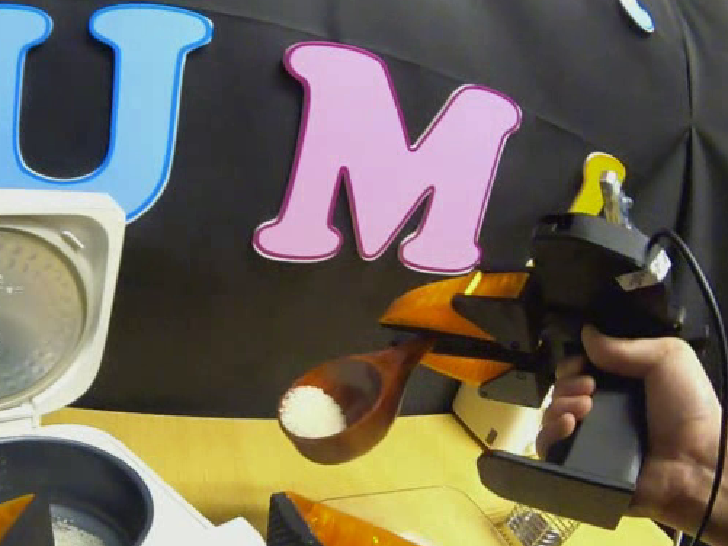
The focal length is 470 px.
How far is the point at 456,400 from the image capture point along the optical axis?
95.2 centimetres

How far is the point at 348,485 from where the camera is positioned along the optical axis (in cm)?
64.4

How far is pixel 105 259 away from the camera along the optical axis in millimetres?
362

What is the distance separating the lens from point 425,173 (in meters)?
0.63

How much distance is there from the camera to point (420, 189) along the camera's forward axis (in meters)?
0.63

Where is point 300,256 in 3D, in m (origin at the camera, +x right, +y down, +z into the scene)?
(-0.084, -0.025, 0.610)

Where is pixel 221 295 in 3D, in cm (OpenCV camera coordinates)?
(-18.8, 3.4, 59.4)

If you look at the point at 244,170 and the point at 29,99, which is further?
the point at 244,170

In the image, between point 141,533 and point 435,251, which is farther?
point 435,251

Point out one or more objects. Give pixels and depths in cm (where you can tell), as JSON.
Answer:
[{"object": "wooden spoon", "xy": [346, 400]}, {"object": "dark inner pot", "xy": [87, 490], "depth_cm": 35.6}]

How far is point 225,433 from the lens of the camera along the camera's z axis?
70.0 cm

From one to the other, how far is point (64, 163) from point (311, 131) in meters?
0.29

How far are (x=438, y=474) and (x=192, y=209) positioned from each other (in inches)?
23.92

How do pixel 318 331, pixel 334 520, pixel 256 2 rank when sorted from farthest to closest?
pixel 318 331 → pixel 256 2 → pixel 334 520

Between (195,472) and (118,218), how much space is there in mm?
440

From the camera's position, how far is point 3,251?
0.28 metres

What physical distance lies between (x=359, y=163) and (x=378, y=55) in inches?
6.30

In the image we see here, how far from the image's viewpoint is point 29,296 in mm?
316
